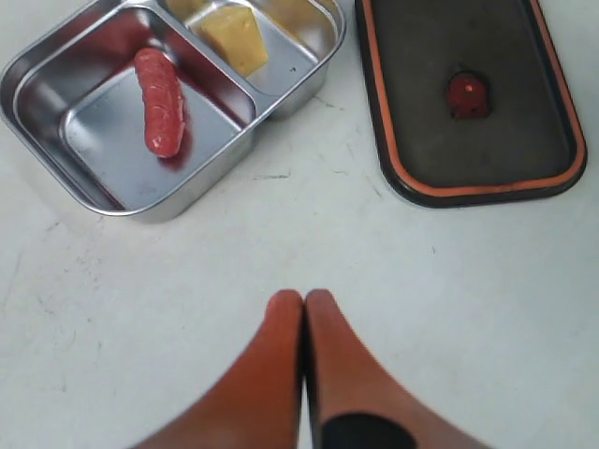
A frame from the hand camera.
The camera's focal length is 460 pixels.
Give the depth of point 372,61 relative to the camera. 36.7 cm
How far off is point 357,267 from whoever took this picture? 32.5 cm
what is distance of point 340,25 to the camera 32.3 cm
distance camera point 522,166 34.8 cm
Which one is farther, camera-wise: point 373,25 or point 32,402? Point 373,25
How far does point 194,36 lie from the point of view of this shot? 33.1 cm
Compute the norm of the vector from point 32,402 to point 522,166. 37.3 cm
